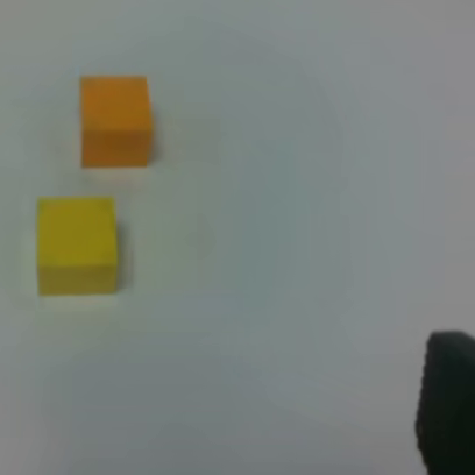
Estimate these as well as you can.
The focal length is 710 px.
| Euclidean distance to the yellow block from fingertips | 23.9 centimetres |
